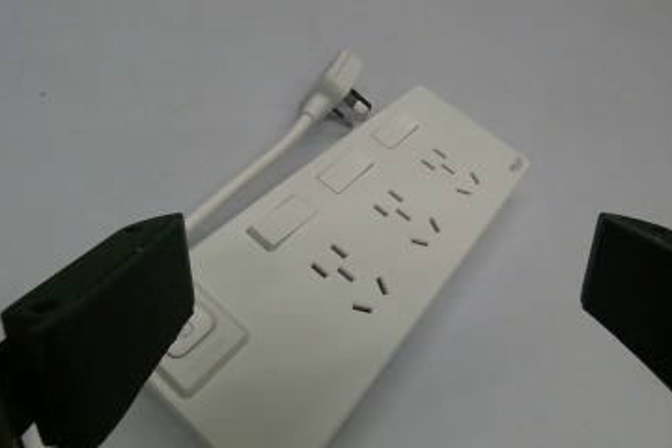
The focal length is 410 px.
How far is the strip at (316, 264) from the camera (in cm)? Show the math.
Real size ≈ 8.5 cm
Edge pixels: (242, 211), (408, 331)
Apparent size = √((408 - 242)² + (331 - 211)²) = 205 px
Depth = focal length · real size / apparent size = 410 · 8.5 / 205 = 17.0 cm
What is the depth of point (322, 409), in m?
0.137
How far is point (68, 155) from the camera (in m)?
0.195
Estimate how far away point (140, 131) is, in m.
0.213
